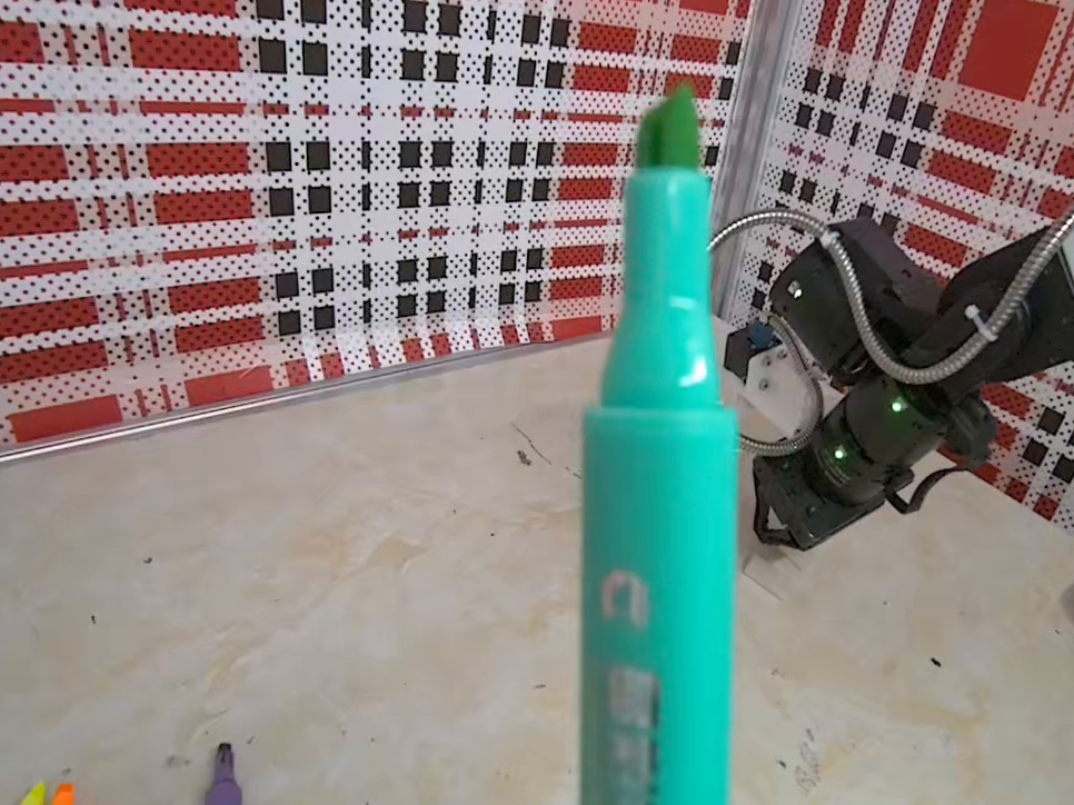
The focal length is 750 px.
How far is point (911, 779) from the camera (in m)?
0.426
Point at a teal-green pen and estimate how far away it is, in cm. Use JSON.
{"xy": [660, 431], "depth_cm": 6.1}
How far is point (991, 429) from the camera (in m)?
0.398
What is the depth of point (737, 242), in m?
0.927
